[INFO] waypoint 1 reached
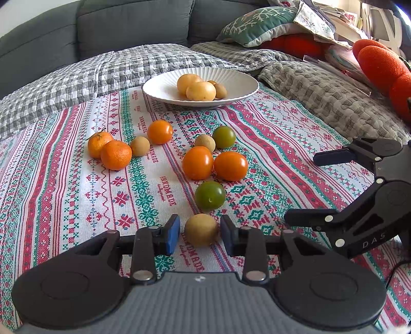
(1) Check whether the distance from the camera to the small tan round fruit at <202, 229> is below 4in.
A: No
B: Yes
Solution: A: No
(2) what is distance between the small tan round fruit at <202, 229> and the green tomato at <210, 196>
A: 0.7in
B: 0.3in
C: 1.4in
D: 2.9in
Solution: C: 1.4in
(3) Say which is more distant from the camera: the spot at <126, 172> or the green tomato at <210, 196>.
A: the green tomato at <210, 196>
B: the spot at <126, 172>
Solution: B: the spot at <126, 172>
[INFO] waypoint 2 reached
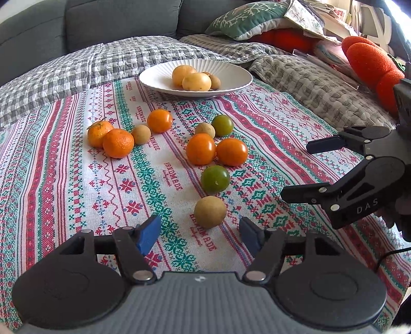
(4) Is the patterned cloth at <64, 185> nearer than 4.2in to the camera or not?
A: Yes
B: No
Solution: B: No
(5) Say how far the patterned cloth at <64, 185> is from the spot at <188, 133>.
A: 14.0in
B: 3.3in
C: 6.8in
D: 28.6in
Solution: C: 6.8in
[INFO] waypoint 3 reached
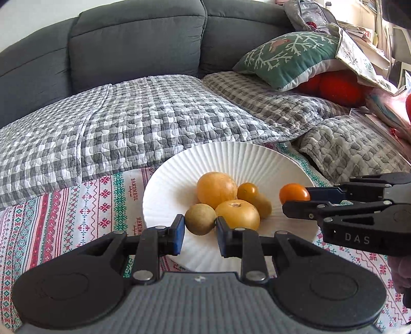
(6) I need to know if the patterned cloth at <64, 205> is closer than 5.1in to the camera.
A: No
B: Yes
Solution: A: No
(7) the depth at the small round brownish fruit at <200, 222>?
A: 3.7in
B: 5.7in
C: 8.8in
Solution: B: 5.7in
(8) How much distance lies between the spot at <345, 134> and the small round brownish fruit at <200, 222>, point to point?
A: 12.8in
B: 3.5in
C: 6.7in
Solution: A: 12.8in
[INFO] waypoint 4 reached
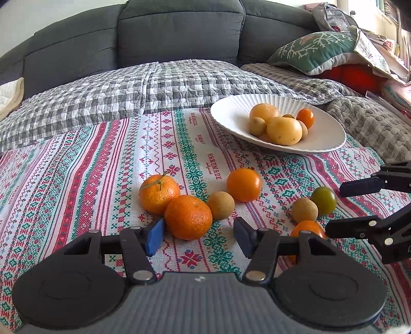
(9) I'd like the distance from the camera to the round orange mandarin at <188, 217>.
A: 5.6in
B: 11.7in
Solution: A: 5.6in
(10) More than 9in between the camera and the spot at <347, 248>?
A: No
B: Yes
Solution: A: No
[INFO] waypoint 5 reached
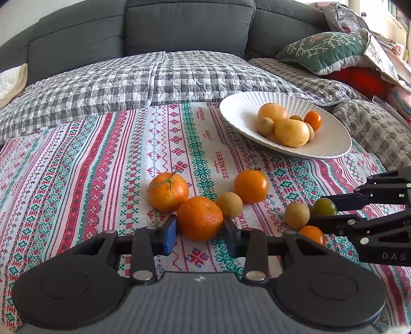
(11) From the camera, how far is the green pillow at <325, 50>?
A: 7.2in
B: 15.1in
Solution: B: 15.1in
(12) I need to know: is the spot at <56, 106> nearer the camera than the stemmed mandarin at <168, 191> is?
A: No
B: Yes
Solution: A: No
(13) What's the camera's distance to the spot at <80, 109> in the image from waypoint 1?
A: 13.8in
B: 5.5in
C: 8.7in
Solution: A: 13.8in
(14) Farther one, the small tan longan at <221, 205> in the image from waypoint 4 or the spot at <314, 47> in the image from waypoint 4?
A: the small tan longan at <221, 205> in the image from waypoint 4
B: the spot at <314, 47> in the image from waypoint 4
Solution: B: the spot at <314, 47> in the image from waypoint 4
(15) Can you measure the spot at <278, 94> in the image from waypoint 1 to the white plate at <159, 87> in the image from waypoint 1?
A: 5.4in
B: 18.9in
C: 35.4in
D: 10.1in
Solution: D: 10.1in
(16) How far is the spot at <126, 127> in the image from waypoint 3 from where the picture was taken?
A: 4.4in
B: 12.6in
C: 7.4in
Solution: B: 12.6in
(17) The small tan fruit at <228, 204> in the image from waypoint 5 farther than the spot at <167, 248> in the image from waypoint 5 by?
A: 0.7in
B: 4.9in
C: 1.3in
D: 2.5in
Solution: D: 2.5in
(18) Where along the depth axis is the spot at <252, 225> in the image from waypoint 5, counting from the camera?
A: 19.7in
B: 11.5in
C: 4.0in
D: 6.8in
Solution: D: 6.8in
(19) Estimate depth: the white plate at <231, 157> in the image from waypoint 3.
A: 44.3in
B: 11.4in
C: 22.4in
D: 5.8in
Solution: B: 11.4in
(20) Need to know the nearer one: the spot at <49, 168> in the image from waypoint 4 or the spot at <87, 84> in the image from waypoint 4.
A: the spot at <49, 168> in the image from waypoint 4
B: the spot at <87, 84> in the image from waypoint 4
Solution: A: the spot at <49, 168> in the image from waypoint 4
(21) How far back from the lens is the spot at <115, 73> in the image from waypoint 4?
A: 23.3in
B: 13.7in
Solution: A: 23.3in
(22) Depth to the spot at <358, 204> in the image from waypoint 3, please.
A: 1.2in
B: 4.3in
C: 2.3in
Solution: B: 4.3in
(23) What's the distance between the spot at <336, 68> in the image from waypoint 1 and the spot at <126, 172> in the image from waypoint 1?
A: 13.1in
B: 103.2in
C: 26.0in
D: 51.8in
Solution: C: 26.0in
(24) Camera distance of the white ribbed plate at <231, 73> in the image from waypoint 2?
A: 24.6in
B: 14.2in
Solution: B: 14.2in
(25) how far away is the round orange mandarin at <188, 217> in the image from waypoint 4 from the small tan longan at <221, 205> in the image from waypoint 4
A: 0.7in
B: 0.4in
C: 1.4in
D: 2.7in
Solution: C: 1.4in
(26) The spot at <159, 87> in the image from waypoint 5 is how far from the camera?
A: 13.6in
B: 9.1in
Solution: A: 13.6in
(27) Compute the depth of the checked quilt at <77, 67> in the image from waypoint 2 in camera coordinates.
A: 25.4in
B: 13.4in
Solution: B: 13.4in
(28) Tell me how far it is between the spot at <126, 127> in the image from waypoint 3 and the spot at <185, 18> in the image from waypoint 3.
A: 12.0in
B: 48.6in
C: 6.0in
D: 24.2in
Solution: D: 24.2in
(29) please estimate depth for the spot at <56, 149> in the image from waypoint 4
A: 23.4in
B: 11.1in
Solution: B: 11.1in
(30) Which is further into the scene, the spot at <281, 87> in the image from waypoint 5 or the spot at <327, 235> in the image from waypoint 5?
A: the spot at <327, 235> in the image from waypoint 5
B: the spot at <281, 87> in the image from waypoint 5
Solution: B: the spot at <281, 87> in the image from waypoint 5
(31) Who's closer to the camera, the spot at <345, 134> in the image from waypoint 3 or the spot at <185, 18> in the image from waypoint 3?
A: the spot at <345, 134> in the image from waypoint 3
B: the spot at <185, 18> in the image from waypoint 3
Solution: A: the spot at <345, 134> in the image from waypoint 3
